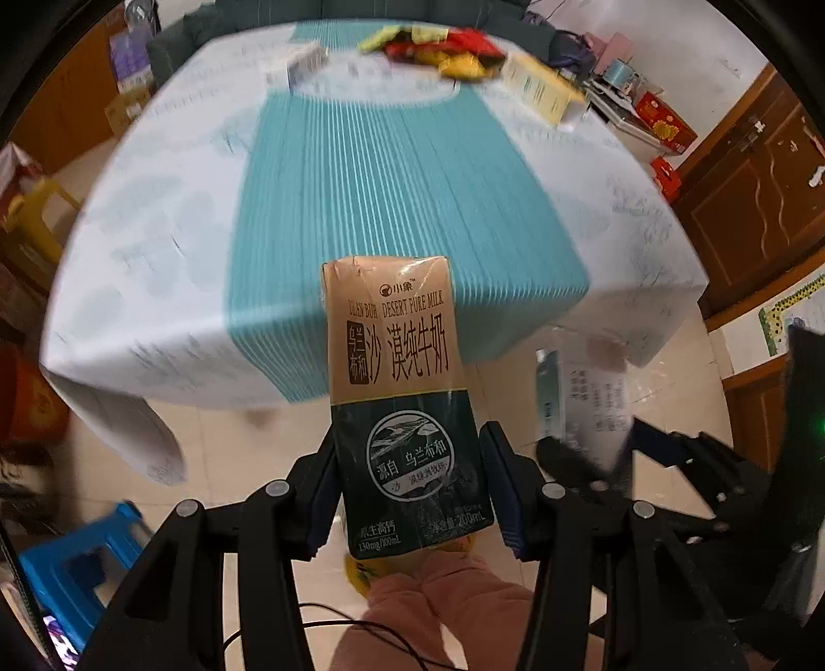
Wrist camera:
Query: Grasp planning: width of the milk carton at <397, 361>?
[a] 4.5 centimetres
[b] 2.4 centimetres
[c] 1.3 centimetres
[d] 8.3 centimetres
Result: a
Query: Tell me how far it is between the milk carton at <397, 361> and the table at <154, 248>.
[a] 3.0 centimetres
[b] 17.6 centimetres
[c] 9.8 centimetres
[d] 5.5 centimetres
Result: b
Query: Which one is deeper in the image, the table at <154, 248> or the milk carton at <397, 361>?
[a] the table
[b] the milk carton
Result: a
